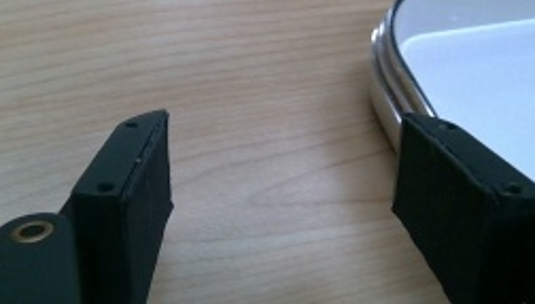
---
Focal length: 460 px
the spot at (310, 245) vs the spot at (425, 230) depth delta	1.7 inches
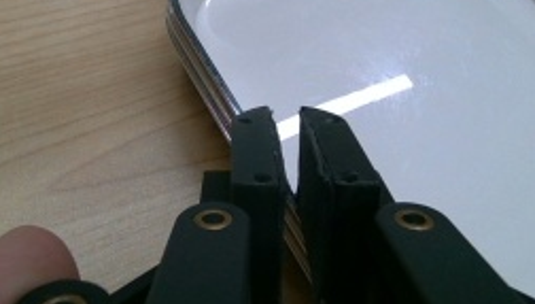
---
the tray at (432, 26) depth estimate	7.1 inches
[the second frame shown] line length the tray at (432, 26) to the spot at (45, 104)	5.6 inches
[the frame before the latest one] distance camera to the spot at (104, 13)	6.2 inches
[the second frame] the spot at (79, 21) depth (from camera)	6.0 inches
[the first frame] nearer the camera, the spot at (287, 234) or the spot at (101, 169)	the spot at (101, 169)
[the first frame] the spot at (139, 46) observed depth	6.0 inches
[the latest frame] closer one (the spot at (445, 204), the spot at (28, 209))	the spot at (28, 209)
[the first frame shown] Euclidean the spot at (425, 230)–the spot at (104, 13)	5.0 inches
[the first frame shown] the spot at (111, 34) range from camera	6.0 inches
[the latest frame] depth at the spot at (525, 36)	7.3 inches
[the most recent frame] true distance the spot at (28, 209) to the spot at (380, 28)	5.3 inches
